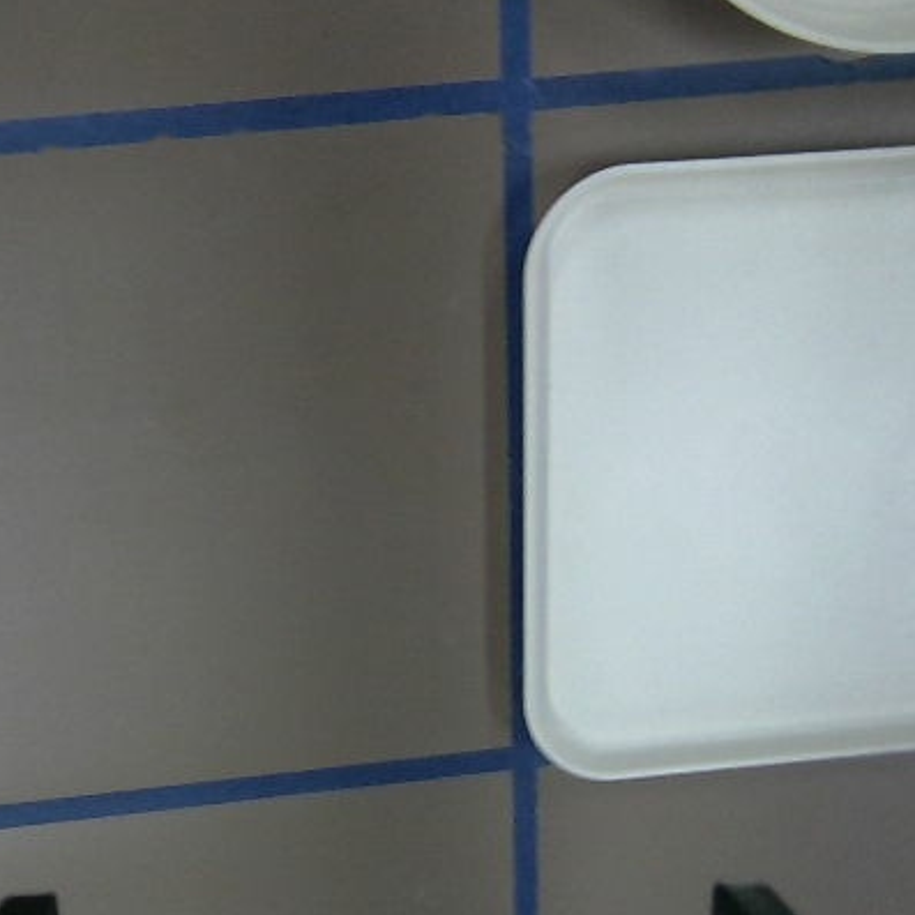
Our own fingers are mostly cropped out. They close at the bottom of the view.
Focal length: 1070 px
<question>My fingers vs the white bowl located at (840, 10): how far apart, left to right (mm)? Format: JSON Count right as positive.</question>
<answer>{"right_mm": 160}</answer>
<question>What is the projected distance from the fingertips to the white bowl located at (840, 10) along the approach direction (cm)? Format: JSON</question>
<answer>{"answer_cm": 20.4}</answer>
